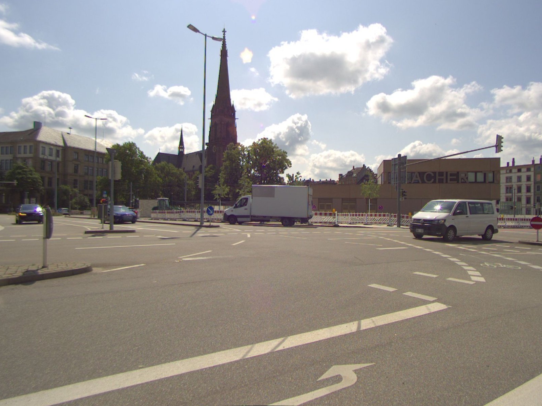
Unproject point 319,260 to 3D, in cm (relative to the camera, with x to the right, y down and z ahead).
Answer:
(125, 142, 864)

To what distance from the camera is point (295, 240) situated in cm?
1280

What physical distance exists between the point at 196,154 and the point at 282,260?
1513 cm

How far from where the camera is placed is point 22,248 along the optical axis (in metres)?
9.20

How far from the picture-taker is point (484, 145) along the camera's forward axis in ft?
75.2

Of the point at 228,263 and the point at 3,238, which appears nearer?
the point at 228,263

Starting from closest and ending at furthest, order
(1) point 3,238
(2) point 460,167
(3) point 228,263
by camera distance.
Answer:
(3) point 228,263 → (1) point 3,238 → (2) point 460,167

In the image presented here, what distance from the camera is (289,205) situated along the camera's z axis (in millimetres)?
24994

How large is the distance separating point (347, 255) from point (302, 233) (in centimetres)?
642

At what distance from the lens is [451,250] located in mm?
11310

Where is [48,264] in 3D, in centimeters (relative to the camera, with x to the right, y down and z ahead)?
(-442, 117, 657)

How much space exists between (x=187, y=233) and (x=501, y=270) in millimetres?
10913

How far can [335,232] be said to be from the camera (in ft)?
56.3

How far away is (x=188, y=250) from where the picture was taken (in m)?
9.59

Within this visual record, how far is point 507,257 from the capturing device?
398 inches

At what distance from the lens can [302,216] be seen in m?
25.3

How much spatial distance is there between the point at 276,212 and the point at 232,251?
1583cm

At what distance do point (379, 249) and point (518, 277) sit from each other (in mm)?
4214

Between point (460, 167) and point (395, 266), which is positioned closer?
point (395, 266)

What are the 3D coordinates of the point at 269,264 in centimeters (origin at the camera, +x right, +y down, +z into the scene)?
(-5, 136, 769)

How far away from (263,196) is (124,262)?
18049mm

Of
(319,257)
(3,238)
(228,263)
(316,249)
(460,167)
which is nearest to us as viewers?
(228,263)

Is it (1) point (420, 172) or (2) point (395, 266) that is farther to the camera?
(1) point (420, 172)
